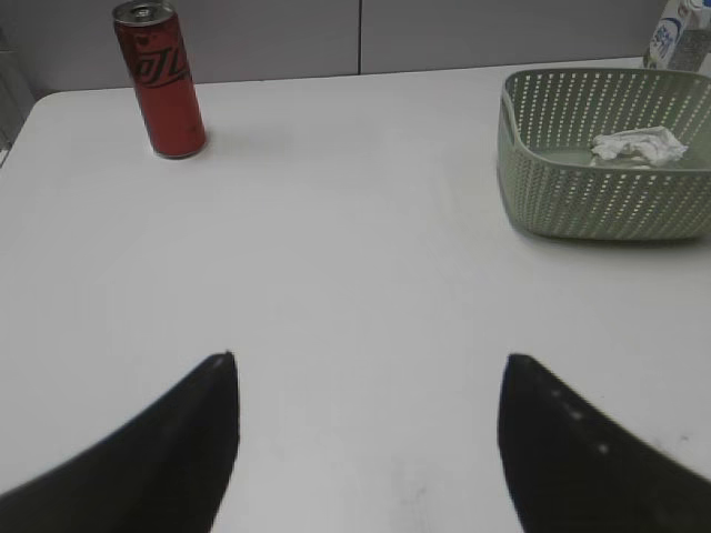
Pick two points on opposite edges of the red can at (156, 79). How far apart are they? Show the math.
Physical span ≈ 5.2 cm
Edge pixels: (133, 87), (189, 69)
Span in the image = √((189 − 133)² + (87 − 69)²) = 59 px
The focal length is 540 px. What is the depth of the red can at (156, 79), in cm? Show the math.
Distance = focal length × physical span ÷ span in the image = 540 × 5.2 ÷ 59 = 47.6 cm
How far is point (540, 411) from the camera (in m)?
0.095
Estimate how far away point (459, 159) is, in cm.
55.5
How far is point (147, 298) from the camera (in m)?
0.421
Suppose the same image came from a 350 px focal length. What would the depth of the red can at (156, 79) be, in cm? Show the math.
Distance = focal length × physical span ÷ span in the image = 350 × 5.2 ÷ 59 = 30.8 cm
